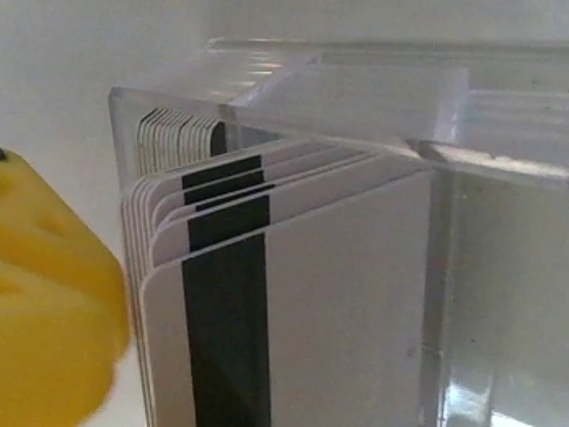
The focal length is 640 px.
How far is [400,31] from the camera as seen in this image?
12.4 cm

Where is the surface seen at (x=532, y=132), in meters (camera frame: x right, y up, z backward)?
(0.041, 0.013, -0.113)

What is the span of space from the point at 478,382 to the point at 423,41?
0.070 metres

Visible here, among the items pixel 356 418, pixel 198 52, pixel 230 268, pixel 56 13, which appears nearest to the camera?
pixel 230 268

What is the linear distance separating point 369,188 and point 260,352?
2.8cm

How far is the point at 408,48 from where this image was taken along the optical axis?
0.409 ft

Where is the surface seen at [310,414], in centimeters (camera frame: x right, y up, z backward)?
(0.4, -3.1, -9.7)

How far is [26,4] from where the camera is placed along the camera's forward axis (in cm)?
18.9

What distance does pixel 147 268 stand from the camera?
0.240 feet

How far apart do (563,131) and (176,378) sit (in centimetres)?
7.6

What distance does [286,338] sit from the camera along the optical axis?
0.291 ft

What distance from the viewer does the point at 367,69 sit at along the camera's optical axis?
0.128 meters

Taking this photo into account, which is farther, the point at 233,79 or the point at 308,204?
the point at 233,79

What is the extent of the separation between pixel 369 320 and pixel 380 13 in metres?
0.059

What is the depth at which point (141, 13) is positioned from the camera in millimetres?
162

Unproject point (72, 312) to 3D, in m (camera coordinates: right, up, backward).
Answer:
(-0.025, -0.012, -0.073)

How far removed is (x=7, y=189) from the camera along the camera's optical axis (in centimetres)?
9.6

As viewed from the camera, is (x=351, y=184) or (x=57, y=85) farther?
(x=57, y=85)

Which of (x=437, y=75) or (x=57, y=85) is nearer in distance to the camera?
(x=437, y=75)

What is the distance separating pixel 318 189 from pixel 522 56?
5.0 centimetres

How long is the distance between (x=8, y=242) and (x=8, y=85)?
0.477 ft

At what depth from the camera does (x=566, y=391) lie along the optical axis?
0.417ft

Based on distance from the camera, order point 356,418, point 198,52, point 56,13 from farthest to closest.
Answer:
1. point 56,13
2. point 198,52
3. point 356,418
